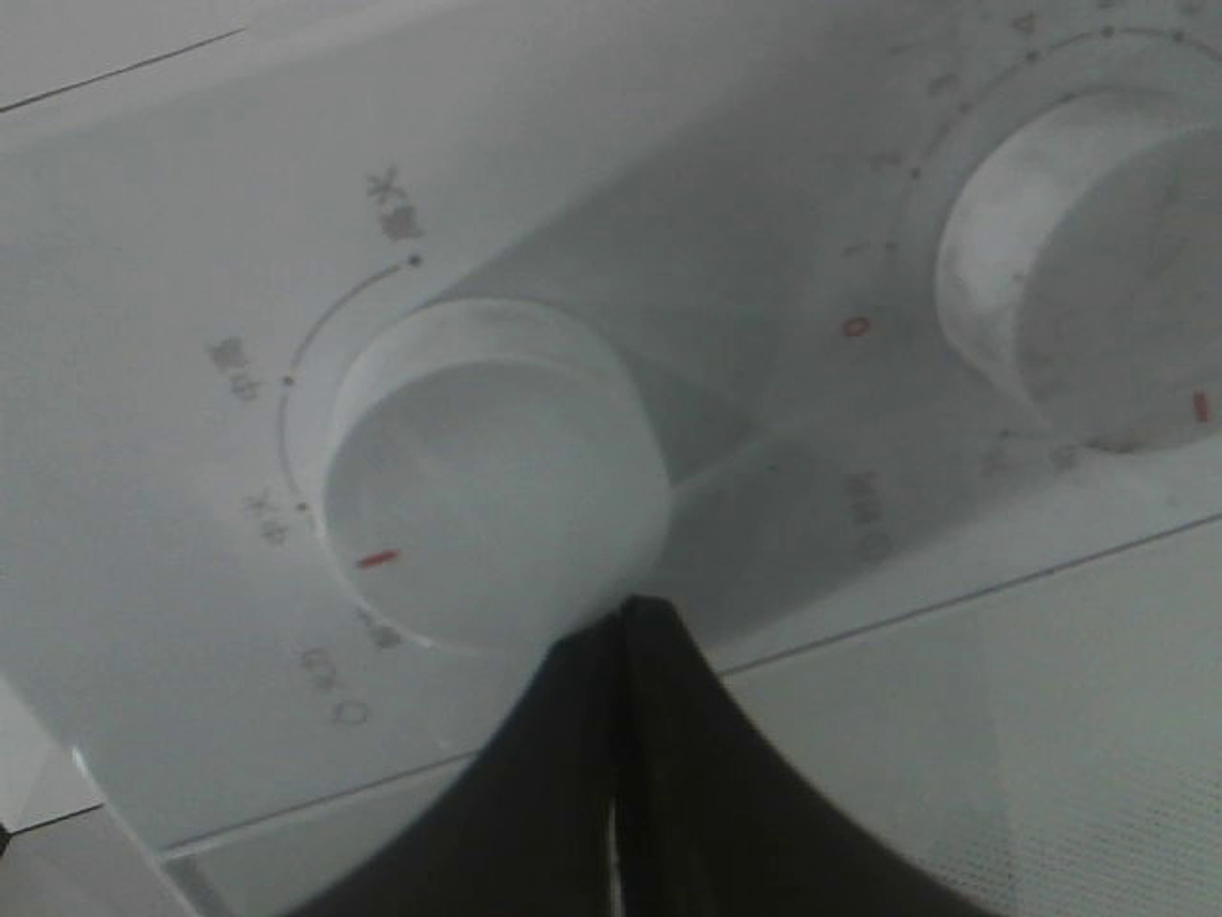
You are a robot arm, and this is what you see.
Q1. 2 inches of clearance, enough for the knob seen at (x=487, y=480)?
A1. yes

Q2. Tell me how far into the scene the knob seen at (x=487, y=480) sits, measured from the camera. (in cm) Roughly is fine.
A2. 10 centimetres

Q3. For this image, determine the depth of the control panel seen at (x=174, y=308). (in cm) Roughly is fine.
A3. 10 centimetres

